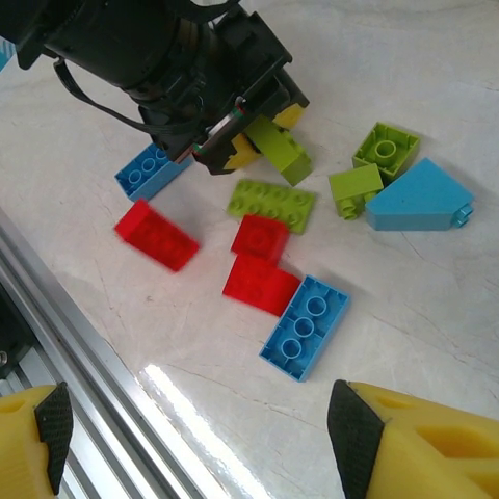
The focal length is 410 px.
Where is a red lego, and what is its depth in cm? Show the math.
Pixel: (142, 228)
Endpoints: (144, 253), (169, 221)
Span in pixels = √((169 − 144)² + (253 − 221)²) = 41 px
Physical span ≈ 3.0 cm
Depth = focal length × physical span / span in pixels = 410 × 3.0 / 41 = 30.0 cm
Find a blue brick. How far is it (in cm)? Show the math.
Pixel: (309, 321)
Endpoints: (280, 370), (330, 286)
Span in pixels = √((330 − 280)² + (370 − 286)²) = 98 px
Physical span ≈ 6.4 cm
Depth = focal length × physical span / span in pixels = 410 × 6.4 / 98 = 26.8 cm
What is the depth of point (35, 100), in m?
0.493
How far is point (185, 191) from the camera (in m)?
0.362
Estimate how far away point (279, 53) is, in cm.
22.9
